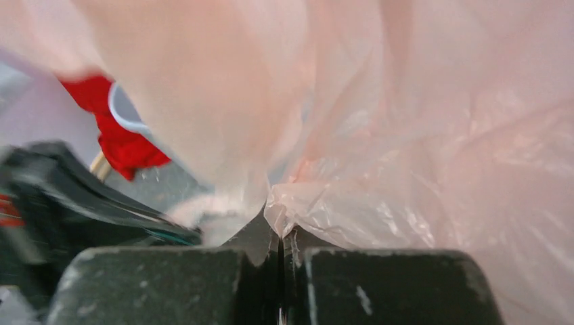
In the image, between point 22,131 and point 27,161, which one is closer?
point 27,161

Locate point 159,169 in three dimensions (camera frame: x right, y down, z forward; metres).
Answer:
(-0.314, 0.015, 0.726)

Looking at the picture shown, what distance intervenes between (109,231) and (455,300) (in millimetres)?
215

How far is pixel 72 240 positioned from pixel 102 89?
0.45 m

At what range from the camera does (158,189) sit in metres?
0.69

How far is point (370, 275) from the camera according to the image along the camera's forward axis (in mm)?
32

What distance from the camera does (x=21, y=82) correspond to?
2.266 ft

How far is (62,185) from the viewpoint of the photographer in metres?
0.17

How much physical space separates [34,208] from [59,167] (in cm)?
2.8

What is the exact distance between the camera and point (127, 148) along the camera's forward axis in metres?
0.73

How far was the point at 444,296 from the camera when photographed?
0.100 feet

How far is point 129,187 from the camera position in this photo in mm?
719

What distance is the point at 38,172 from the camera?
0.16 m

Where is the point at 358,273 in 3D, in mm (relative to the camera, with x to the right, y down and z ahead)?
(8, 12, 32)

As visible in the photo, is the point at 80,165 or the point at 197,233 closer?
the point at 80,165

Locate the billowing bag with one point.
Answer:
[420,135]

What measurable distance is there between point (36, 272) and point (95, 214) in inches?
1.65

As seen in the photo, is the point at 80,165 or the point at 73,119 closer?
the point at 80,165
